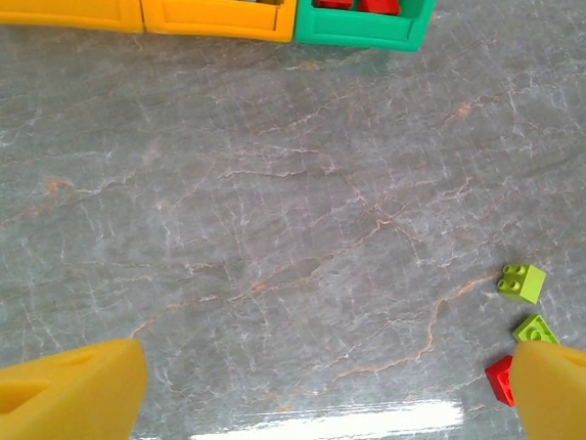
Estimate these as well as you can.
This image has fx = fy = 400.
Take the orange bin at pixel (169, 13) as the reference point: in the frame, is the red lego at pixel (498, 371) up or down from it?
Answer:
down
Going by the image alone, is the red lego at pixel (498, 371) on the right or the left of the orange bin at pixel (169, 13)?
Answer:
right
